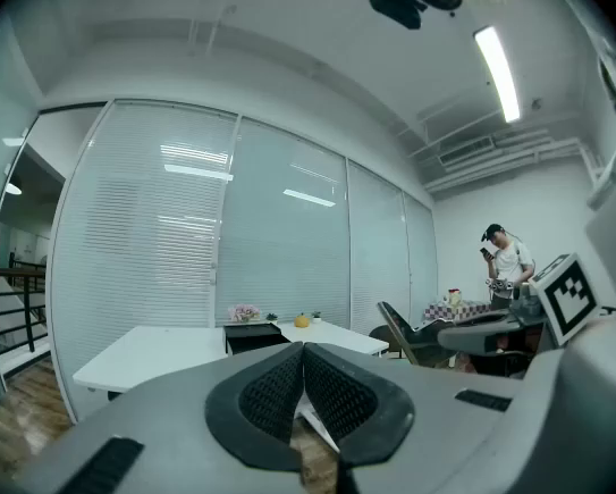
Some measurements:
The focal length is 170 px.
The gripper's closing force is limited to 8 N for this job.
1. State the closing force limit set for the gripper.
8 N
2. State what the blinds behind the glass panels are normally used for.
They are used to block light and give privacy.
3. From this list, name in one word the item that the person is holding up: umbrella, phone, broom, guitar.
Phone
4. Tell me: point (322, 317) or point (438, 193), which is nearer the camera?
point (322, 317)
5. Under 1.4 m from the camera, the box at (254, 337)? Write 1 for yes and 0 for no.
1
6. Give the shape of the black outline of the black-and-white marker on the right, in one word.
Square
